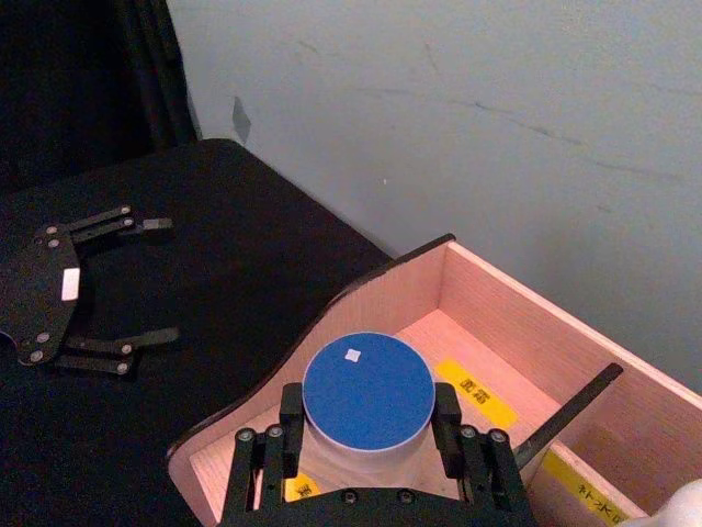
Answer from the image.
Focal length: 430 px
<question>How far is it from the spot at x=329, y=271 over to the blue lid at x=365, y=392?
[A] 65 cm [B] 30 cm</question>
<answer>B</answer>
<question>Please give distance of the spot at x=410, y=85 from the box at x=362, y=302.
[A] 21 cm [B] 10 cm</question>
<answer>A</answer>
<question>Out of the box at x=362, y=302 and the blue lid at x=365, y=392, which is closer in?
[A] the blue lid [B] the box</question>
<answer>A</answer>
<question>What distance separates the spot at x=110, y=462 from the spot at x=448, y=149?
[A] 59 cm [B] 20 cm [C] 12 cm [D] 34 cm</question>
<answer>D</answer>
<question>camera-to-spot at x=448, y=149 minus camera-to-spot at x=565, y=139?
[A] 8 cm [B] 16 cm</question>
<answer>A</answer>
